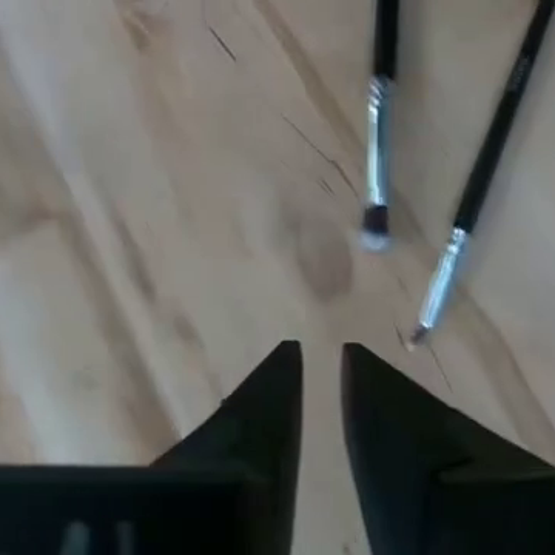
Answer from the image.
Operator: Side of the silver ferrule at (440, 287) with respect to the end effector: left or right?
(1) left
(2) right
Robot: 2
Operator: By how much should the gripper move forward to bring its tips level with the silver ferrule at (440, 287)?
(1) 1.7 in
(2) 2.7 in
Robot: 1
